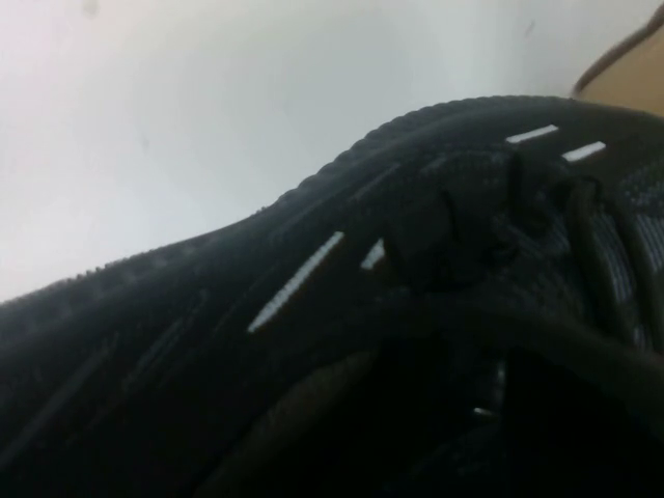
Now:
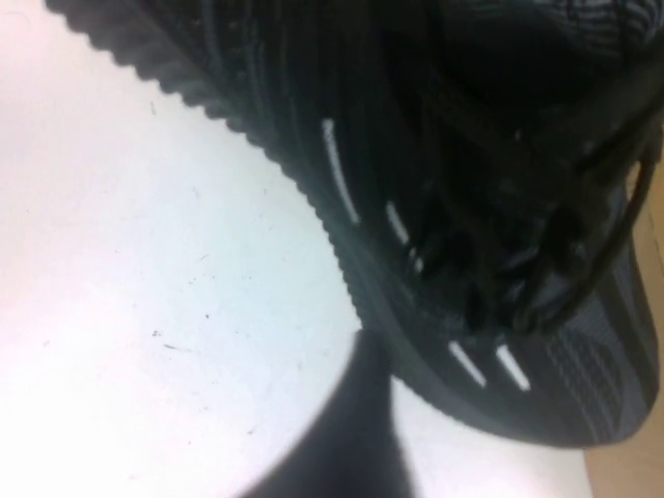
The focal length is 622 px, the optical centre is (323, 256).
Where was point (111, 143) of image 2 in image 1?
[95, 186]
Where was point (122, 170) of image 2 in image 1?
[111, 218]
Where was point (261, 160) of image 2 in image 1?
[274, 196]
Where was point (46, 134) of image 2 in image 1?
[16, 179]
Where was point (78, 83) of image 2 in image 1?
[51, 116]
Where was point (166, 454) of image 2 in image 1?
out of view
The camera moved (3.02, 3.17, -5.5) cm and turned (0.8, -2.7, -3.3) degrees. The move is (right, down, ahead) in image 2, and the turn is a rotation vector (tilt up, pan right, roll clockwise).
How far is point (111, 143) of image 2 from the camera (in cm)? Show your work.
Same point in image 1: (95, 186)
Lens distortion: small
With the camera's turn undone = (95, 186) rotated by (-0.8, 2.7, 3.3) degrees = (132, 184)
Parallax in y = 184 - 143 = 41 px
Pixels from centre = 184 - 256 = -72 px
Depth = (focal length · move down - pixels from centre · move ahead) / parallax = (622 · 3.17 - (-72) · (-5.5)) / 41 = (1971.74 - 396) / 41 = 1575.74 / 41 = 38.4 cm
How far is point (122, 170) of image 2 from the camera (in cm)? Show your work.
Same point in image 1: (111, 218)
Lens distortion: small
With the camera's turn undone = (111, 218) rotated by (-0.8, 2.7, 3.3) degrees = (146, 216)
Parallax in y = 216 - 170 = 46 px
Pixels from centre = 216 - 256 = -40 px
Depth = (focal length · move down - pixels from centre · move ahead) / parallax = (622 · 3.17 - (-40) · (-5.5)) / 46 = (1971.74 - 220) / 46 = 1751.74 / 46 = 38.1 cm
